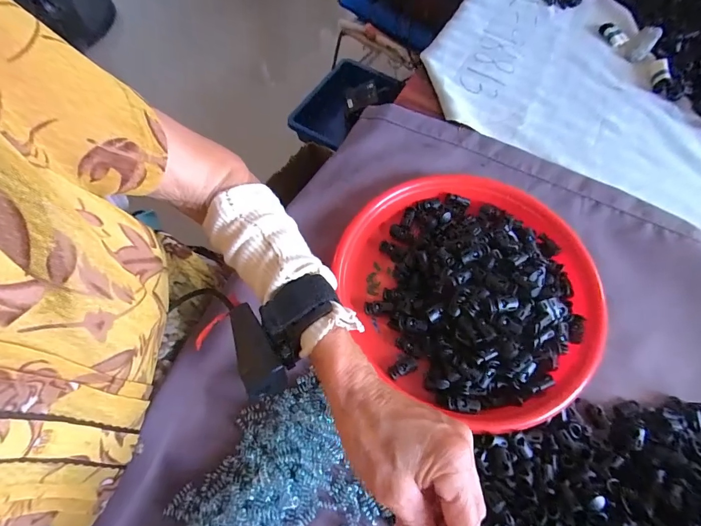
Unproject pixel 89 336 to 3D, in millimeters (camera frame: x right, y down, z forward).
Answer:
(-153, 43, 217)

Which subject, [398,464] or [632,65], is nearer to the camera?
[398,464]

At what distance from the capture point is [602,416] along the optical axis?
1.080ft

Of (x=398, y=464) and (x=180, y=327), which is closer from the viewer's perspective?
(x=398, y=464)

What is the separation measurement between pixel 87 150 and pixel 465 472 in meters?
0.272

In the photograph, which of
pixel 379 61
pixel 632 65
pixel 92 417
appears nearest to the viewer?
pixel 92 417

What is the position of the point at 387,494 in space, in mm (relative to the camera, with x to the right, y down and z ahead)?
(21, 129, 207)

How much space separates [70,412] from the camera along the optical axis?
224 mm

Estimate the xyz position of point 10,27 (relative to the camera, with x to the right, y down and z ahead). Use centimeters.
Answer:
(-15.0, -10.4, 16.4)

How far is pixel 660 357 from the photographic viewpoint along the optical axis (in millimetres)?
362

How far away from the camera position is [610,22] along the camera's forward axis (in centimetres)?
54.8

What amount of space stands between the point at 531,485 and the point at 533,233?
0.775ft

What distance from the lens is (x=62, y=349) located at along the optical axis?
0.210 metres

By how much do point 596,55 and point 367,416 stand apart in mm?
609

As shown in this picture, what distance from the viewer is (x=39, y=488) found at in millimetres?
222

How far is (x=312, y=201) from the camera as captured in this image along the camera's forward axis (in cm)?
44.1

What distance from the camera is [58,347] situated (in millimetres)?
208

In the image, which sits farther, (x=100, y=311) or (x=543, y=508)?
(x=543, y=508)

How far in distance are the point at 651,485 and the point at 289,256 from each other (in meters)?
0.332

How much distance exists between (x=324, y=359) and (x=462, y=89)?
429 millimetres

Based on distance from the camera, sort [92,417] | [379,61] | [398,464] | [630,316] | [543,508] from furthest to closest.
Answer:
[379,61]
[630,316]
[543,508]
[92,417]
[398,464]

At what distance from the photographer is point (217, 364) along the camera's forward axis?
1.124 ft

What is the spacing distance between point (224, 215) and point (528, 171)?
1.176 ft
